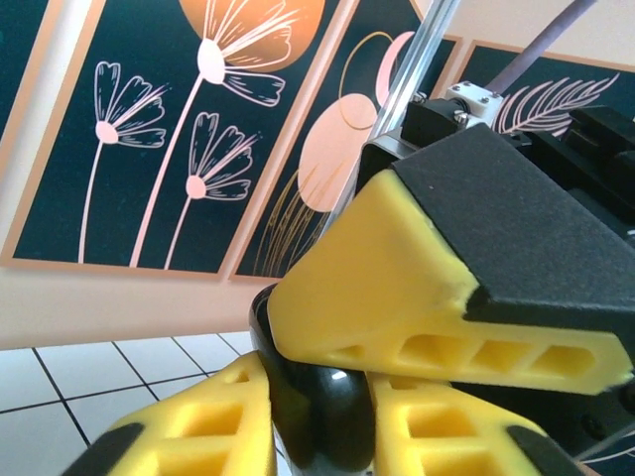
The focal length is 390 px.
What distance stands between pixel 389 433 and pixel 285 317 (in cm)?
3.0

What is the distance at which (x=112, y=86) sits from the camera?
42.9cm

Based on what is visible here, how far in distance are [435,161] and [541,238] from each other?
2.6cm

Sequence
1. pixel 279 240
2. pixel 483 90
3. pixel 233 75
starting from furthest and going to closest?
pixel 279 240 > pixel 233 75 > pixel 483 90

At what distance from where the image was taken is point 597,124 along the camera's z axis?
0.101 m

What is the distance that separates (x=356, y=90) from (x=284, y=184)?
9.28 inches

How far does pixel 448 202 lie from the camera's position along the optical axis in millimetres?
74

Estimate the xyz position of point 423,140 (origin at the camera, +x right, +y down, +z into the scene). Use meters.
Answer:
(0.043, -0.040, 0.155)

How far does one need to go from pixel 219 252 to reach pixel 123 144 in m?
0.250

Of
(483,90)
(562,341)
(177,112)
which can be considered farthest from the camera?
(177,112)

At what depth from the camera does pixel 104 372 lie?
0.490m

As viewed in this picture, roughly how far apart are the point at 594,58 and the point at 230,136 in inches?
25.34

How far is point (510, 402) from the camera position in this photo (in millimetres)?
126

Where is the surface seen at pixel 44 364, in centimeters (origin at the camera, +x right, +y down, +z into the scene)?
(-31.9, 14.6, 45.6)

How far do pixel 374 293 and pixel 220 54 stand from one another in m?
0.524

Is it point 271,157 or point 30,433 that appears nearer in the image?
point 30,433

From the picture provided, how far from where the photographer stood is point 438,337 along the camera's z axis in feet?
0.242

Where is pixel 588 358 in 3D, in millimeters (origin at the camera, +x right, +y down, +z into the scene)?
(49, 21, 70)

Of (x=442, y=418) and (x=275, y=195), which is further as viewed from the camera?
(x=275, y=195)

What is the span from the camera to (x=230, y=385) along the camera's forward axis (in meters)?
0.076

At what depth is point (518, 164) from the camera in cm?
8.3

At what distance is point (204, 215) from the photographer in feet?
1.987

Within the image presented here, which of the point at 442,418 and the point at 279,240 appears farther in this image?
the point at 279,240
